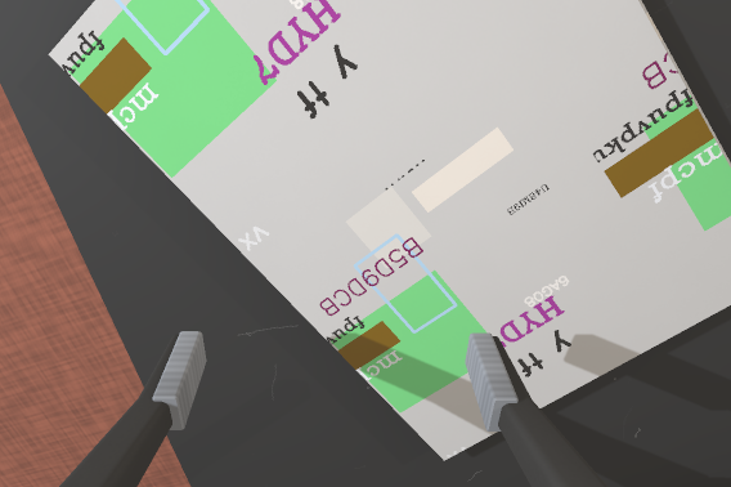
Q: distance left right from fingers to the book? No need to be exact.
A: Right: 3 cm.
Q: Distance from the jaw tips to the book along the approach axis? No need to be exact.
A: 3 cm.
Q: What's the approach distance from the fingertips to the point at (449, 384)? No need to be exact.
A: 2 cm.
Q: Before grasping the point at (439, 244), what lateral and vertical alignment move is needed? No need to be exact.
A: Right: 3 cm, up: 2 cm.
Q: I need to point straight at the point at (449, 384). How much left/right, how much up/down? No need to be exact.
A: Right: 4 cm, down: 4 cm.
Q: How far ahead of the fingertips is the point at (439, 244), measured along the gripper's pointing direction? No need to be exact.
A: 3 cm.
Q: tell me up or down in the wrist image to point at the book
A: Up.
